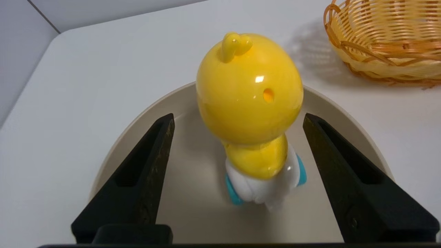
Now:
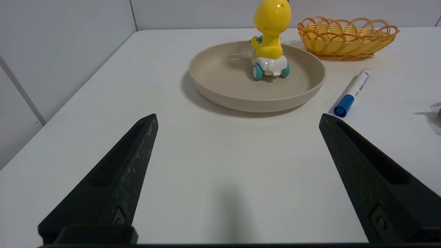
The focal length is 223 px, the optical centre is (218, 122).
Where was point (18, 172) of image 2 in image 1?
out of view
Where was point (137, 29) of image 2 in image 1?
[57, 31]
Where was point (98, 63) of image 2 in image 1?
out of view
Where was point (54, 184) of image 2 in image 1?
out of view
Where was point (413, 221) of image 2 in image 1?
on the gripper
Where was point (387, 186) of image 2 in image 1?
on the gripper
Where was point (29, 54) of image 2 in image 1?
out of view
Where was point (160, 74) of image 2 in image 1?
[67, 176]
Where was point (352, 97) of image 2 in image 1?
out of view
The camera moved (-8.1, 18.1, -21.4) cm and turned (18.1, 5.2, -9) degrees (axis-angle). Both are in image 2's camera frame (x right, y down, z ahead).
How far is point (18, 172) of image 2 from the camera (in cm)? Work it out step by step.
Same point in image 1: out of view, so can't triangulate
Depth by eye ≈ 23.5 cm
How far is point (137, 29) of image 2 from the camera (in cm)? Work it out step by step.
Same point in image 1: (57, 31)
Lens distortion: small
Corrected for the turn = (57, 31) rotated by (-18.1, -5.2, 9) degrees = (52, 78)
Parallax in x = 52 - 137 = -85 px
Pixels from centre = 52 - 218 = -166 px
Depth = (focal length × move right - pixels from centre × move ahead) / parallax = (223 × (-8.1) - (-166) × (-21.4)) / (-85) = (-1806.3 - 3552.4) / (-85) = -5358.7 / (-85) = 63.0 cm
